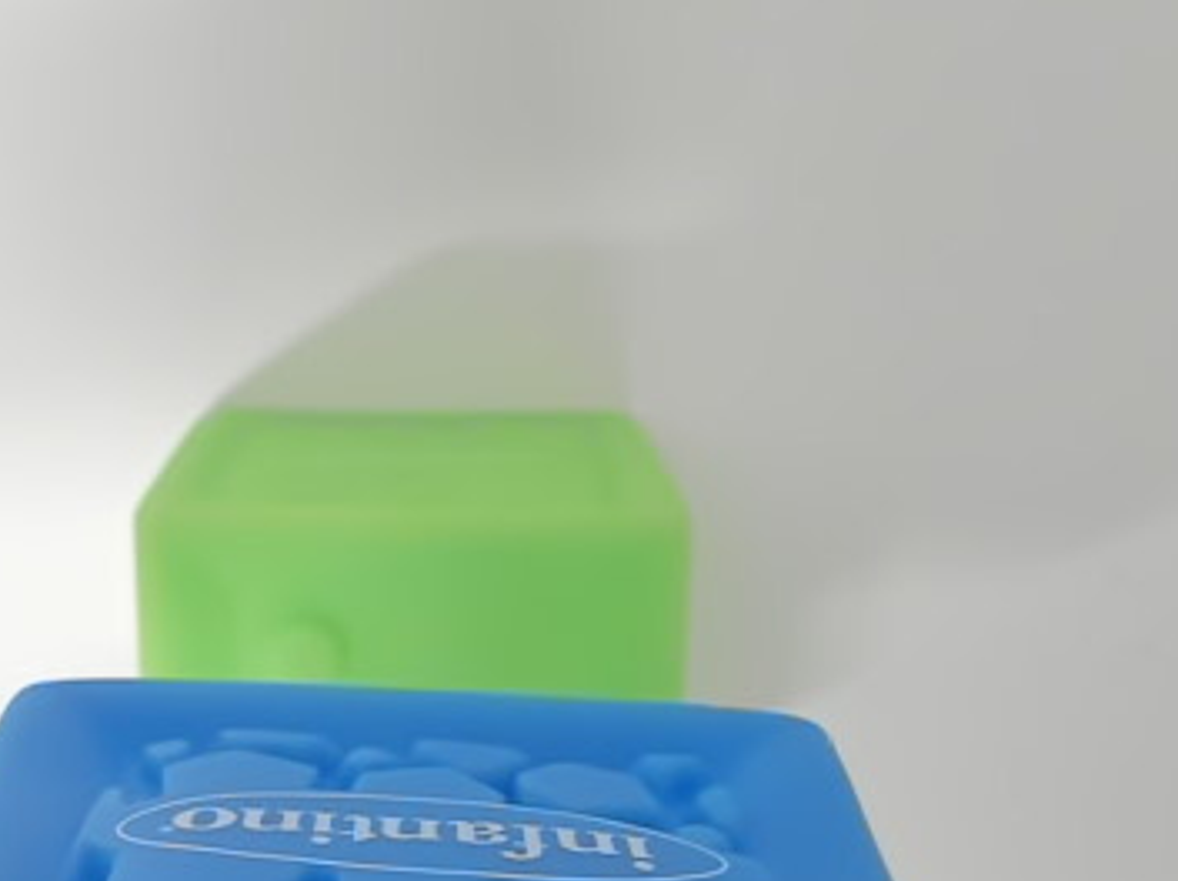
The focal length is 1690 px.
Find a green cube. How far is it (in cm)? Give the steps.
Location: (365, 548)
Opposite edges: (138, 550), (688, 556)
Apparent size = √((688 − 138)² + (556 − 550)²) = 550 px
True size ≈ 5.3 cm
Depth = focal length × true size ÷ apparent size = 1690 × 5.3 ÷ 550 = 16.3 cm
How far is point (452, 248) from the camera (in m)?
0.20
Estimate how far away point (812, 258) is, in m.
0.20
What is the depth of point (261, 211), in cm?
20.3
